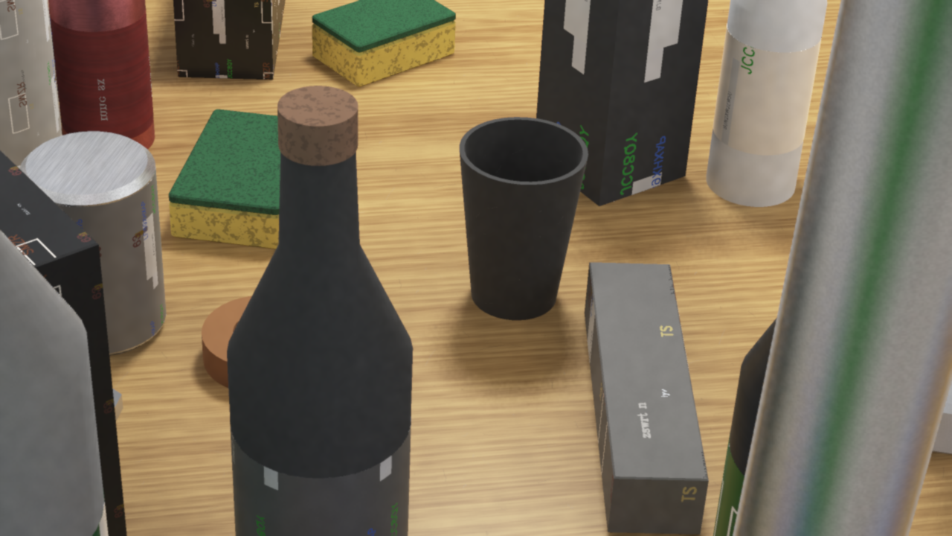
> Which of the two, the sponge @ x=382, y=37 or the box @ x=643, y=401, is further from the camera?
The more distant is the sponge.
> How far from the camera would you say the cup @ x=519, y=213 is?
It's about 100.5 cm away.
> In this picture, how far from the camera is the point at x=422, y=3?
It's roughly 131.7 cm from the lens.
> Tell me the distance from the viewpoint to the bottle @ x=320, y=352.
Maybe 69.1 cm.
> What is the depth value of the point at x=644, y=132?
115.2 cm from the camera.
